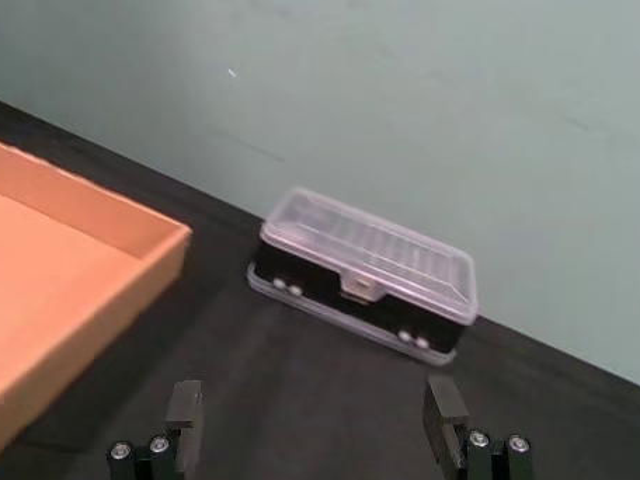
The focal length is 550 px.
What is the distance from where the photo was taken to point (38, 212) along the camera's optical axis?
0.38m

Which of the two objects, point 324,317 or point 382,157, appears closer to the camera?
point 324,317

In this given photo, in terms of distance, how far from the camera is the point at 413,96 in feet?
2.23

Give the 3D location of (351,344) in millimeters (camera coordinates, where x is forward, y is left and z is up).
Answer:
(386, -21, -71)

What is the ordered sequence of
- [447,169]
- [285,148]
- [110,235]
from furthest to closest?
[285,148] → [447,169] → [110,235]

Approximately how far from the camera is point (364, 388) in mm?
355

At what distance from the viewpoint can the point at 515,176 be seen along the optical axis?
0.68 metres

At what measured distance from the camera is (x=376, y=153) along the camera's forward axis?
0.72 m

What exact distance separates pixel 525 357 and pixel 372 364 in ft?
0.49

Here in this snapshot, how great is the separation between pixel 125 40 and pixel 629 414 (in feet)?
2.40

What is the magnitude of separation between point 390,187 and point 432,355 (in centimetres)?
37.0

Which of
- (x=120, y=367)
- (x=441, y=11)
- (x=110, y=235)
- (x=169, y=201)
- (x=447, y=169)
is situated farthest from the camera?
(x=447, y=169)

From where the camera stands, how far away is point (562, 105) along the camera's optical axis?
0.64 metres

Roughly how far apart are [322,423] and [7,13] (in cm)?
81.8

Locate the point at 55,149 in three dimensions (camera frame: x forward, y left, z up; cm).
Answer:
(47.3, 23.7, 8.1)

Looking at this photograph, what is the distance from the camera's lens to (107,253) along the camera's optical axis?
0.37 m

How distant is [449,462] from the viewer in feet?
0.48

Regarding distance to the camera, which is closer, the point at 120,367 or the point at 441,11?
the point at 120,367

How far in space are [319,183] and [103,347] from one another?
0.49m

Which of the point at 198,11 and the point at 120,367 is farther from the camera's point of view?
the point at 198,11

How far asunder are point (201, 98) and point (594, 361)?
62.7 cm

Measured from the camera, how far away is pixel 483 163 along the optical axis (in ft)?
2.26

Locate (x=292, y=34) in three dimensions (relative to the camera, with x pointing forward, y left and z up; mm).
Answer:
(689, 35, 263)
